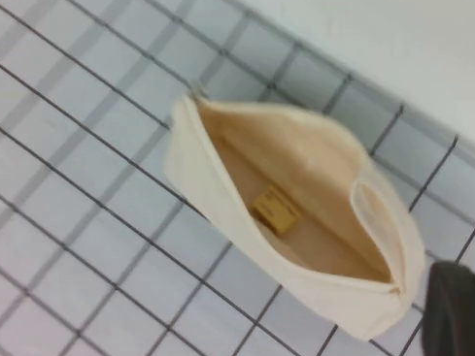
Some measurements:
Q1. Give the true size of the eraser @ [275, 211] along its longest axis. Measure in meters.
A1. 0.035 m

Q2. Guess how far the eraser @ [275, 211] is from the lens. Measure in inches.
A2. 18.0 in

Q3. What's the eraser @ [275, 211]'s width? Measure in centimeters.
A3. 2.4 cm

